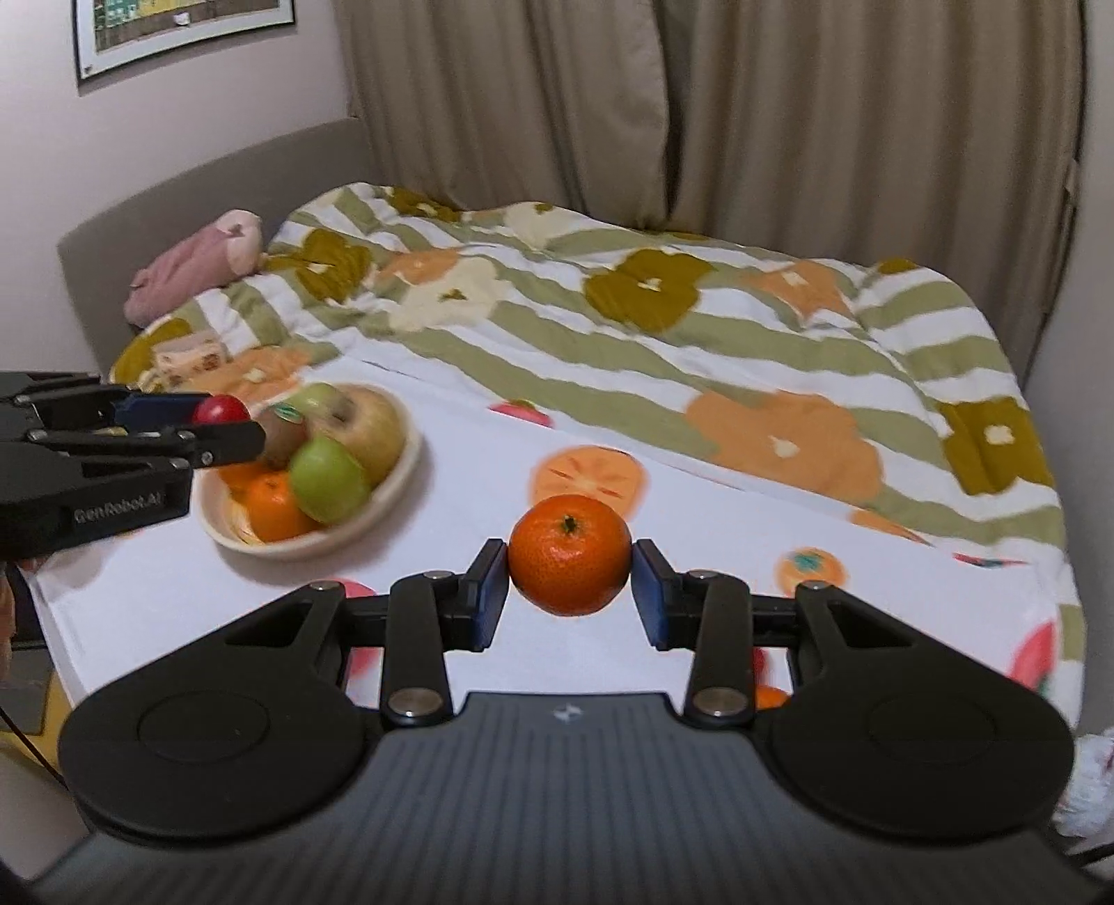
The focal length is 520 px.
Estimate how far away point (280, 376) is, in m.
0.89
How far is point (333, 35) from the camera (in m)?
1.26
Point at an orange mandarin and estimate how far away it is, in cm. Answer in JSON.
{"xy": [569, 554], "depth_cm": 12.8}
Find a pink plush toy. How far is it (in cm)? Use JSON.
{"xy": [195, 269], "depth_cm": 93.9}
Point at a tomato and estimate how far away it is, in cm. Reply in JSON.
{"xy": [220, 409], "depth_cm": 19.0}
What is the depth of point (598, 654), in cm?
27.2
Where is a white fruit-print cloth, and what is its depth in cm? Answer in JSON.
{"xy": [697, 551], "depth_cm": 32.4}
